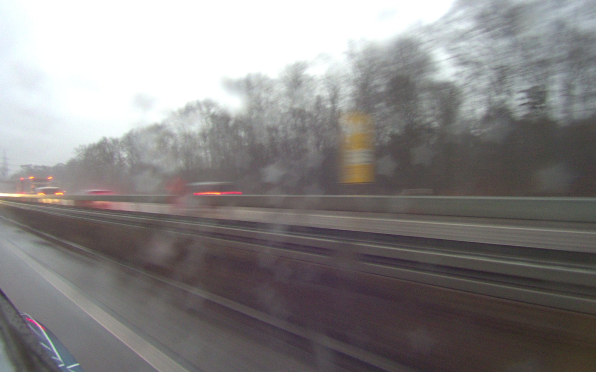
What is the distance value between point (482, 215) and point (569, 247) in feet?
2.90

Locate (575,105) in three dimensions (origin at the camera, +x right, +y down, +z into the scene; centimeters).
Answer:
(2578, -705, 2829)

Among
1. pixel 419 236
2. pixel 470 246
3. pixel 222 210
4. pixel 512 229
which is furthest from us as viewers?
pixel 222 210

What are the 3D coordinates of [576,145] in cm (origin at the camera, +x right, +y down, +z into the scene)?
(2619, -355, 2860)

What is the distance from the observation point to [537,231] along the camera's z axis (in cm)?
260

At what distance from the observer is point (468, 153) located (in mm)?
31324

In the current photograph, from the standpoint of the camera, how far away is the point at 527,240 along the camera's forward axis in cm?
303

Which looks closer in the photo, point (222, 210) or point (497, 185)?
point (497, 185)

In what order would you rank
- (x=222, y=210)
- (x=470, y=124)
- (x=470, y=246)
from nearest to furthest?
(x=470, y=246) < (x=222, y=210) < (x=470, y=124)

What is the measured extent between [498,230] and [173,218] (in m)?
6.99

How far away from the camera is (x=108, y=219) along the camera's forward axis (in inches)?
330

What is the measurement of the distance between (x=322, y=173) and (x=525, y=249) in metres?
2.30

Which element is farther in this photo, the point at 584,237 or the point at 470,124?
the point at 470,124

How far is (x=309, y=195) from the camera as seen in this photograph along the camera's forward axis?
418cm

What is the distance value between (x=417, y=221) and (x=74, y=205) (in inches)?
523

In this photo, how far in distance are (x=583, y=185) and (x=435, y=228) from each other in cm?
121

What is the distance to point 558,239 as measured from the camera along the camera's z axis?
2.83 metres

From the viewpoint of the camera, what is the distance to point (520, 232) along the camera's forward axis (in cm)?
286

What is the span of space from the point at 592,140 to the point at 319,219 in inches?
1165

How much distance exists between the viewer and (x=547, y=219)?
258 cm

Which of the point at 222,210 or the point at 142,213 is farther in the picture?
the point at 142,213

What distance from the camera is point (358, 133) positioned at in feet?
68.8

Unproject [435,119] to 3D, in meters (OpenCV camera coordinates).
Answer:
(15.58, -6.97, 33.85)
